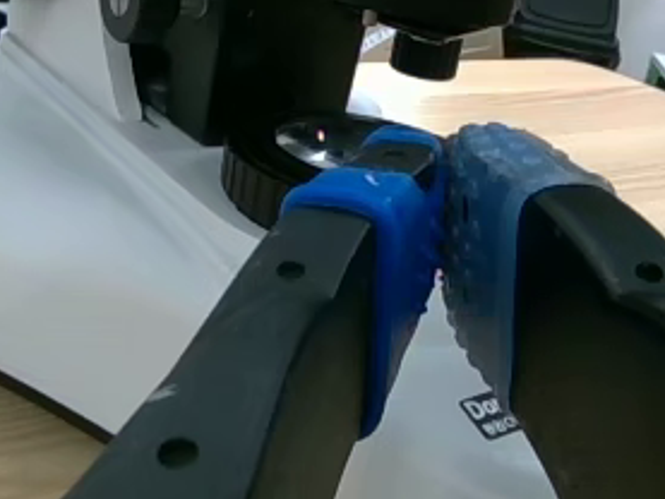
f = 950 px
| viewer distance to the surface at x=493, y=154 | 4.7 in |
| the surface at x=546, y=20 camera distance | 83.0 in |
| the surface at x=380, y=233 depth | 4.2 in |
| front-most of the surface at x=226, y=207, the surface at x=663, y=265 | The surface at x=663, y=265 |
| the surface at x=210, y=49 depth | 8.9 in |
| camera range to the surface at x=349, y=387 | 4.0 in |
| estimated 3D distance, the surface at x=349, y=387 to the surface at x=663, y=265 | 1.4 in |
